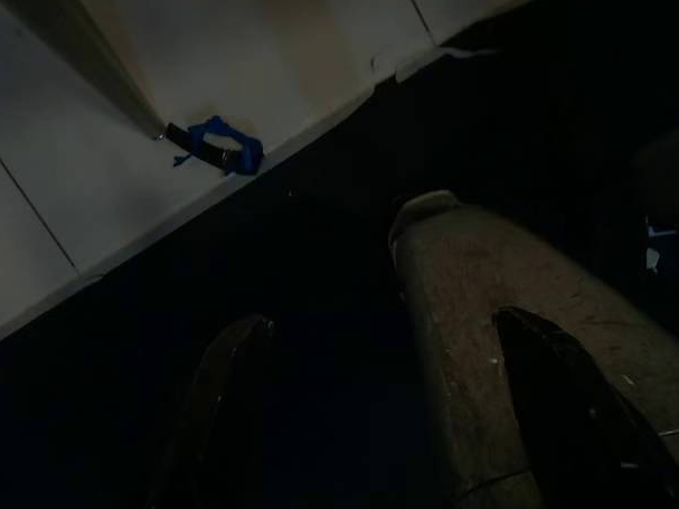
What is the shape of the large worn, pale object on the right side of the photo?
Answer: Long and tapered, with a blunt tip
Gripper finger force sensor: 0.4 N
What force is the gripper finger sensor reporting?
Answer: The gripper finger force sensor reads 0.4 N.
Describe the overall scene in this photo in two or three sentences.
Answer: The view is very dim, with two dark, curved gripper fingers reaching up from the bottom edge. At the upper left is a pale tiled surface with a torn-looking edge, on which a dark strip wrapped in blue material lies. On the right, a worn, pale tapering object extends across a very dark area.
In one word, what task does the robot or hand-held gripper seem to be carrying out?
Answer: Unclear
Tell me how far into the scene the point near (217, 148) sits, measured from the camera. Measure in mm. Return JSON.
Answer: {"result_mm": 406}
